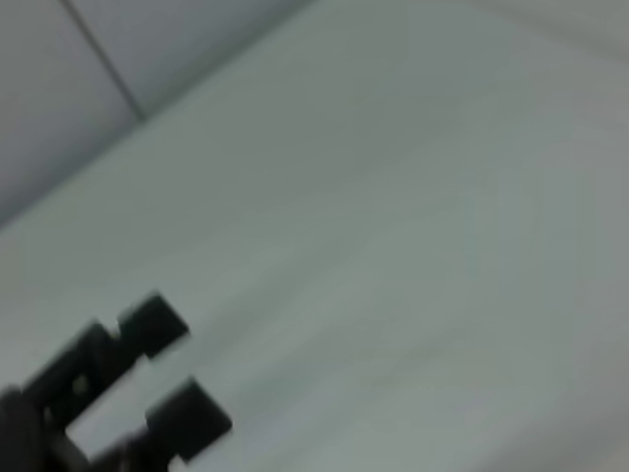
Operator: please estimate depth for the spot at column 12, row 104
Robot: 66.4 centimetres
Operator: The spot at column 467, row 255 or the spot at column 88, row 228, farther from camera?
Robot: The spot at column 88, row 228
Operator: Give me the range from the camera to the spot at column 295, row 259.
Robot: 53.1 centimetres
